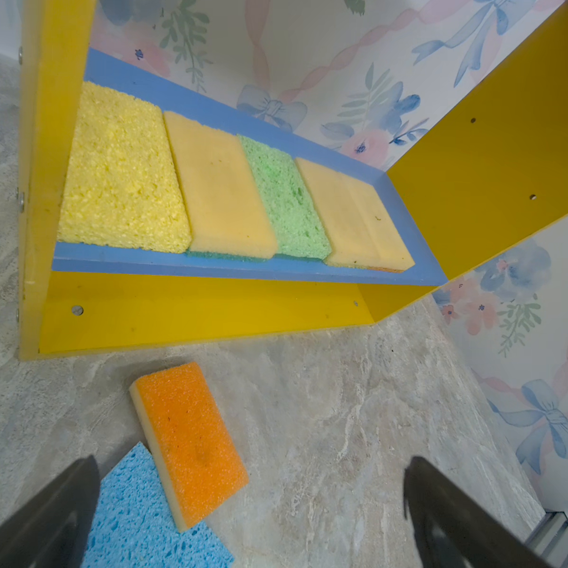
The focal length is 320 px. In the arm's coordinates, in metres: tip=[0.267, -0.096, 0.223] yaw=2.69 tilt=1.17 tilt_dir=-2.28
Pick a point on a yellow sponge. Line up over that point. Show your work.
Yellow sponge: at (123, 206)
Going straight down, the gripper lands at: (102, 520)
Gap right in the picture ≈ -0.053 m (as if seen from straight overhead; perspective puts the point's pixel right of the landing spot)
Gap up in the picture ≈ 0.137 m
Picture right, in the arm's axes = (cos(yaw), sin(yaw)) = (cos(2.69), sin(2.69)) = (-0.900, 0.436)
Picture up, in the arm's axes = (-sin(yaw), cos(yaw)) = (-0.436, -0.900)
Move = gap right × picture right + gap up × picture up = -0.053 × (-0.900, 0.436) + 0.137 × (-0.436, -0.900) = (-0.012, -0.146) m
Target = tip + move = (0.267, -0.096) + (-0.012, -0.146) = (0.255, -0.242) m
Distance to move = √((-0.012)² + (-0.146)²) = 0.146 m
Lined up before moving (within 0.02 m)? 0.146 ≥ 0.02, so no
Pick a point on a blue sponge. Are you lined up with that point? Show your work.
Blue sponge: at (136, 538)
Going straight down, the gripper lands at: (102, 520)
Gap right in the picture ≈ 0.024 m
Gap up in the picture ≈ -0.011 m
Picture right, in the arm's axes = (cos(yaw), sin(yaw)) = (cos(2.69), sin(2.69)) = (-0.900, 0.436)
Picture up, in the arm's axes = (-sin(yaw), cos(yaw)) = (-0.436, -0.900)
Move = gap right × picture right + gap up × picture up = 0.024 × (-0.900, 0.436) + (-0.011) × (-0.436, -0.900) = (-0.017, 0.020) m
Target = tip + move = (0.267, -0.096) + (-0.017, 0.020) = (0.250, -0.076) m
Distance to move = √((-0.017)² + 0.020²) = 0.026 m
Lined up (within 0.02 m)? 0.026 ≥ 0.02, so no
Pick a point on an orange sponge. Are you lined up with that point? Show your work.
Orange sponge: at (196, 457)
Going straight down, the gripper lands at: (102, 520)
Gap right in the picture ≈ 0.061 m
Gap up in the picture ≈ 0.042 m
Picture right, in the arm's axes = (cos(yaw), sin(yaw)) = (cos(2.69), sin(2.69)) = (-0.900, 0.436)
Picture up, in the arm's axes = (-sin(yaw), cos(yaw)) = (-0.436, -0.900)
Move = gap right × picture right + gap up × picture up = 0.061 × (-0.900, 0.436) + 0.042 × (-0.436, -0.900) = (-0.073, -0.011) m
Target = tip + move = (0.267, -0.096) + (-0.073, -0.011) = (0.194, -0.107) m
Distance to move = √((-0.073)² + (-0.011)²) = 0.074 m
Lined up (within 0.02 m)? 0.074 ≥ 0.02, so no
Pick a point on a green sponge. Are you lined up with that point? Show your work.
Green sponge: at (288, 204)
Going straight down, the gripper lands at: (102, 520)
Gap right in the picture ≈ 0.071 m
Gap up in the picture ≈ 0.210 m
Picture right, in the arm's axes = (cos(yaw), sin(yaw)) = (cos(2.69), sin(2.69)) = (-0.900, 0.436)
Picture up, in the arm's axes = (-sin(yaw), cos(yaw)) = (-0.436, -0.900)
Move = gap right × picture right + gap up × picture up = 0.071 × (-0.900, 0.436) + 0.210 × (-0.436, -0.900) = (-0.155, -0.158) m
Target = tip + move = (0.267, -0.096) + (-0.155, -0.158) = (0.112, -0.254) m
Distance to move = √((-0.155)² + (-0.158)²) = 0.221 m
Lined up (within 0.02 m)? 0.221 ≥ 0.02, so no
